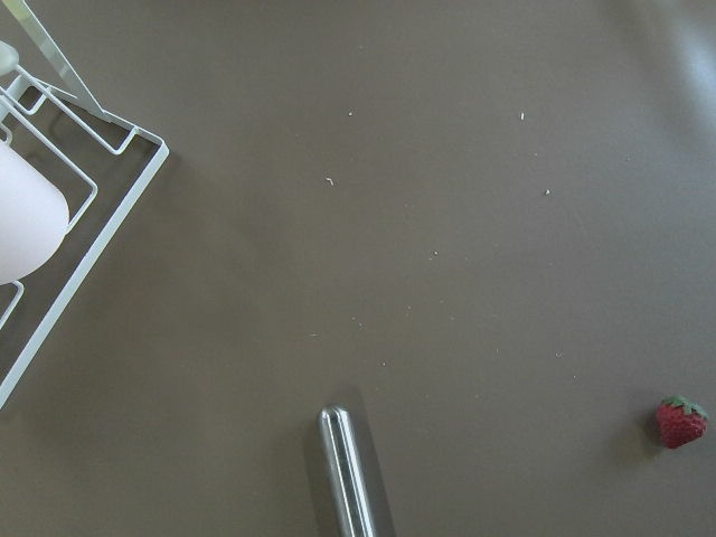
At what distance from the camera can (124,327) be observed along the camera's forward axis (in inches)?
14.64

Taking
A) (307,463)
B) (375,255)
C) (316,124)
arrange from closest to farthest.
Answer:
(307,463) < (375,255) < (316,124)

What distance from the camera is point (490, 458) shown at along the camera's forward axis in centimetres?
36.5

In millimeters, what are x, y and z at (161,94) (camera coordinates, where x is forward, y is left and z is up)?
(425, 161, 145)

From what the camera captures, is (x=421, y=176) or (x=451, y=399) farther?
(x=421, y=176)

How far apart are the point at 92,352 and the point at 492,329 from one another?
0.289 metres

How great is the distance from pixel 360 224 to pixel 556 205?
6.35 inches

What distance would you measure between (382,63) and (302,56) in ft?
0.224

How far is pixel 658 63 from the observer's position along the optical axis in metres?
0.470

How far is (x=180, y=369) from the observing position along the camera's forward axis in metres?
0.367

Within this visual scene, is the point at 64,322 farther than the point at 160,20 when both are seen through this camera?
No

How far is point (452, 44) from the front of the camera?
0.460 metres

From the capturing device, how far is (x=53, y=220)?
0.292 metres

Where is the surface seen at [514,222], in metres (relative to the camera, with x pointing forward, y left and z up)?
(0.417, -0.124, 0.040)

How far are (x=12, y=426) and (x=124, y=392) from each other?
0.246 feet

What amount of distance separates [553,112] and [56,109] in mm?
409

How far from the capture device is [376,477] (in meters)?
0.357

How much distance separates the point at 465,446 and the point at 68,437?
27.1 centimetres

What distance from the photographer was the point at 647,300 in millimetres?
407

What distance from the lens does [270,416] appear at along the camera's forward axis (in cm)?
36.2

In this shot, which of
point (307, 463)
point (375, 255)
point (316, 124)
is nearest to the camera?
point (307, 463)

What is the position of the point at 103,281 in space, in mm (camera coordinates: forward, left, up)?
(380, 186, -7)

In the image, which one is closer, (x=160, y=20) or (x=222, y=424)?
(x=222, y=424)
